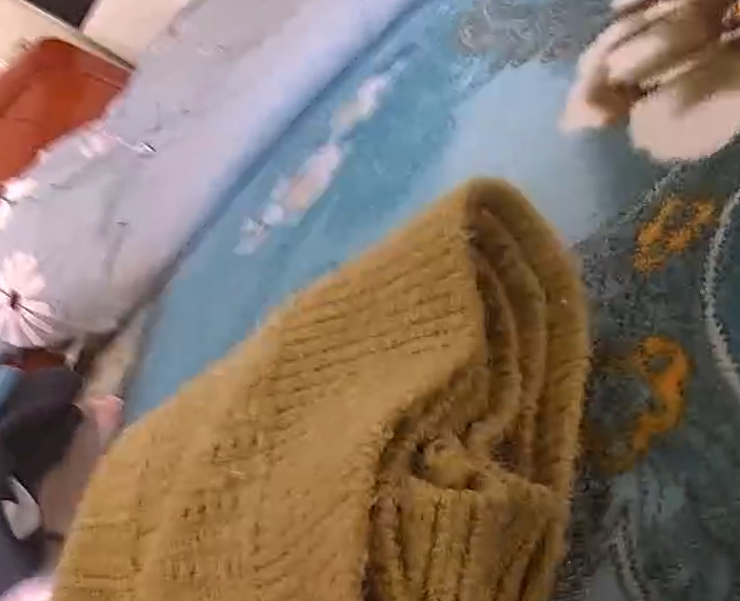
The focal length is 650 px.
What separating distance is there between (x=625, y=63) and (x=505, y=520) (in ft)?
0.661

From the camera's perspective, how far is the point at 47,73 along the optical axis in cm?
160.1

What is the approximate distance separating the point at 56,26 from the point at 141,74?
868 millimetres

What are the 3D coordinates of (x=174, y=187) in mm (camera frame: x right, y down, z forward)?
(-269, -166, 867)

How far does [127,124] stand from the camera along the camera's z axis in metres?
1.150

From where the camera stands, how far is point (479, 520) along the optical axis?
0.370ft

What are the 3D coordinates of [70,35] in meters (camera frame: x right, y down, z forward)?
(-0.998, -0.953, 1.898)

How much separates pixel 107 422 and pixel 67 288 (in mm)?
386

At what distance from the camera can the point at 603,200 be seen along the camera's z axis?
20.3cm

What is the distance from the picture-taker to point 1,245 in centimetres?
101.7

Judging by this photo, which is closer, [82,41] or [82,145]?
[82,145]

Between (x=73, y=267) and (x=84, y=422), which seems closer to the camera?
(x=84, y=422)

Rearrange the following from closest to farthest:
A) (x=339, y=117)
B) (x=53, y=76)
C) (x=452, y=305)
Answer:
(x=452, y=305) → (x=339, y=117) → (x=53, y=76)

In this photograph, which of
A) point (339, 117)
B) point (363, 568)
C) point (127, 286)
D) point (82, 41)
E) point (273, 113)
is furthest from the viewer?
point (82, 41)

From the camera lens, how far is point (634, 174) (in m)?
0.197

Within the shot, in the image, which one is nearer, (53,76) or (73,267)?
(73,267)

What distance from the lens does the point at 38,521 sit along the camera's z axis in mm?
477

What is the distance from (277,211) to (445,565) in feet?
1.592

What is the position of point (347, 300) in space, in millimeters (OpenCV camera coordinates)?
(-6, 0, 175)

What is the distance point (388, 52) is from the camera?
57.1cm

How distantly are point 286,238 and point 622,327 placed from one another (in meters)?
0.350

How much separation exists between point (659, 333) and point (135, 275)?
0.845 m

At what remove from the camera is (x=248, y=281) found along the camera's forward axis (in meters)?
0.514
